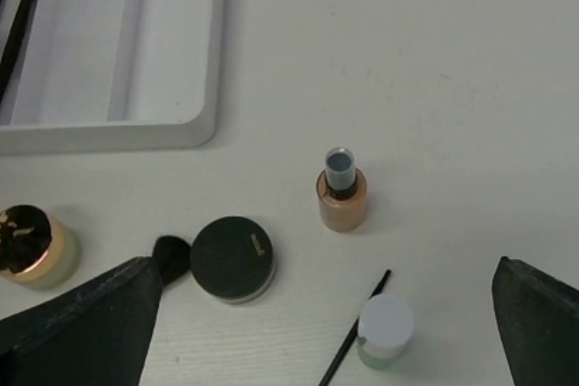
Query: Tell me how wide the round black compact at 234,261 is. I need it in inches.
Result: To fit around the round black compact at 234,261, the fingers should spread 2.5in.
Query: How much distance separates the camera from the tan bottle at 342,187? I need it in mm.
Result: The tan bottle at 342,187 is at a depth of 378mm.
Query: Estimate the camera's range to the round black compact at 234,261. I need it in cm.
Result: The round black compact at 234,261 sits 41.5cm from the camera.
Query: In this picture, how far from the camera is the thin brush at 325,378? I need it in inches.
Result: From where the picture was taken, the thin brush at 325,378 is about 15.8in away.
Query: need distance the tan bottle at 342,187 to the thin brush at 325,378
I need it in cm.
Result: Straight-line distance, the tan bottle at 342,187 to the thin brush at 325,378: 13.8cm.
